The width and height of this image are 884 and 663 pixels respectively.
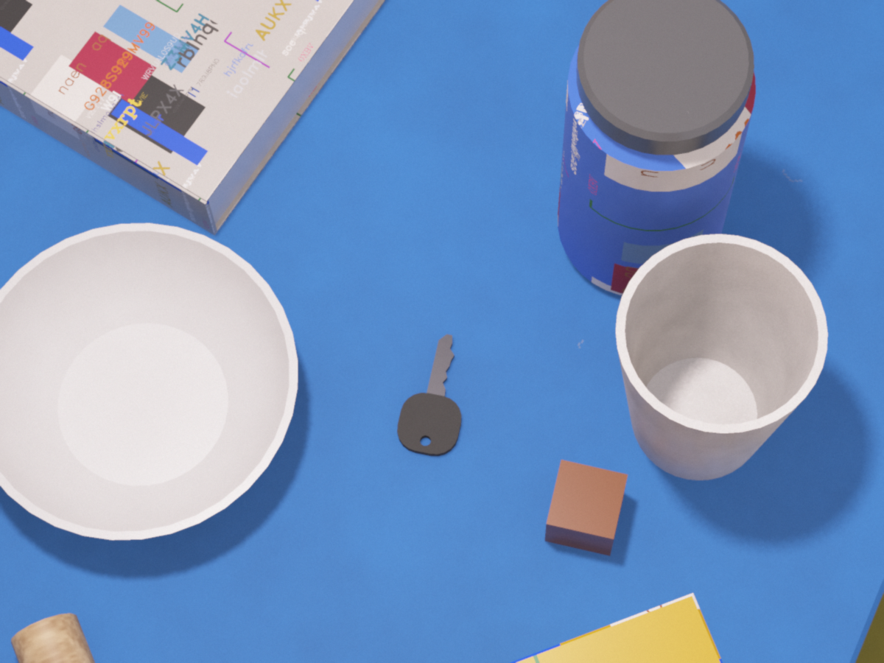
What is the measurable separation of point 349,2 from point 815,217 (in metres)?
0.197

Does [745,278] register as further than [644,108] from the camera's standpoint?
Yes

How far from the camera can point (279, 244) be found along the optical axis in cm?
88.9

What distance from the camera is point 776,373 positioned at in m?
0.828

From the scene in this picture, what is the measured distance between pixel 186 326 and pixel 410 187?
0.103 m

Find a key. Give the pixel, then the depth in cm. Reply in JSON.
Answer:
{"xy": [432, 411], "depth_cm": 86.2}

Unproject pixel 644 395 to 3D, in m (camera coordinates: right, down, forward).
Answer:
(0.067, 0.021, 0.767)

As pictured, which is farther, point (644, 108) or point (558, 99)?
point (558, 99)

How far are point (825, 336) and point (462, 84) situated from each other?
0.679ft

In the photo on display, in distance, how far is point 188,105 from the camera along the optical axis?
873 millimetres

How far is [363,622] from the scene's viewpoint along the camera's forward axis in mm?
839

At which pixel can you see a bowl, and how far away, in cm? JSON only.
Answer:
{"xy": [139, 381], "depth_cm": 86.7}

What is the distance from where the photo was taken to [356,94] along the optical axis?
90.9cm

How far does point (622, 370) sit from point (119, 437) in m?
0.198

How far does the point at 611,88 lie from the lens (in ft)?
2.456

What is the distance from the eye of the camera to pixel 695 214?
805 millimetres

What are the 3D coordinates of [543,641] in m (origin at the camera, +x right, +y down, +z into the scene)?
(0.037, 0.112, 0.835)

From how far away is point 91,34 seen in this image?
0.884m
